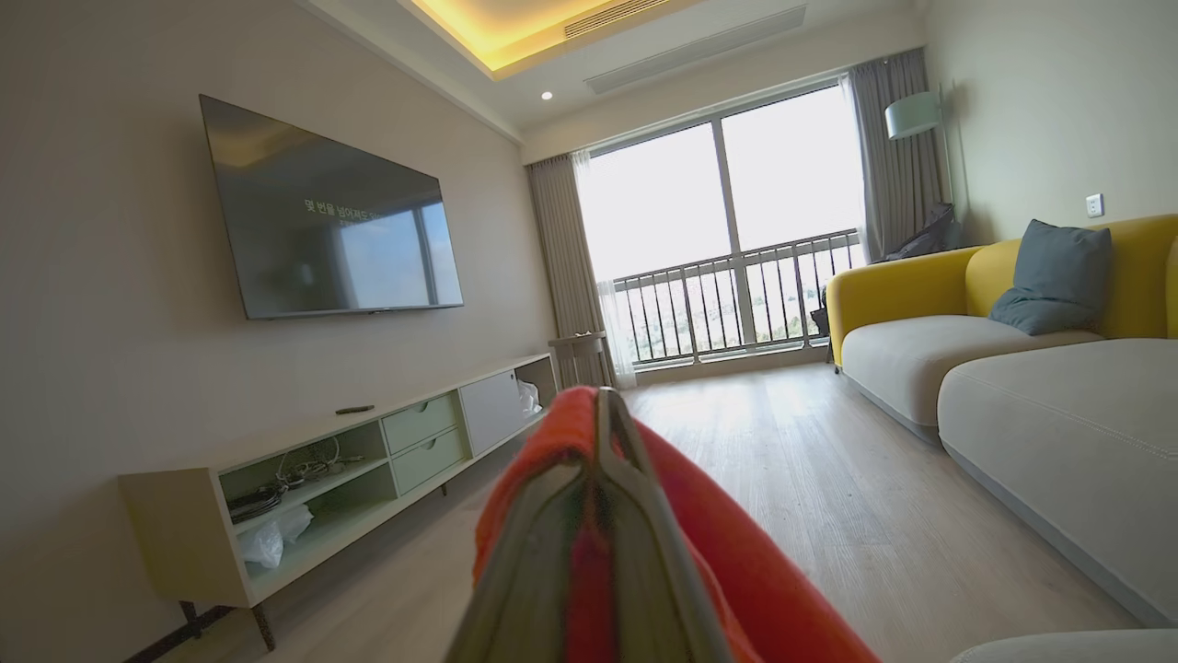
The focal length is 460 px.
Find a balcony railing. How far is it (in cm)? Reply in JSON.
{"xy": [721, 305], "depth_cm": 368.3}
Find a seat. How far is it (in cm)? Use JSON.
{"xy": [902, 353], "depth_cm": 164.2}
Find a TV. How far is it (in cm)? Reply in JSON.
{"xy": [333, 213], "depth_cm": 187.4}
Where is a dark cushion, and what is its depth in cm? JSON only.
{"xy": [1053, 302], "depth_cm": 136.2}
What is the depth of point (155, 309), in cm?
131.2
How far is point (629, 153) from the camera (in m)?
3.788
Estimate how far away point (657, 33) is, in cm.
279.7
